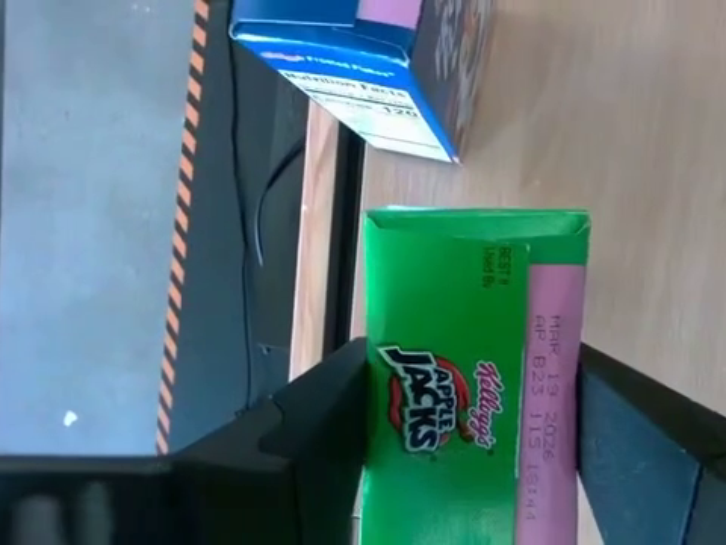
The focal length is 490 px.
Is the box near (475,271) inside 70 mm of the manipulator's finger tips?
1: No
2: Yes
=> 2: Yes
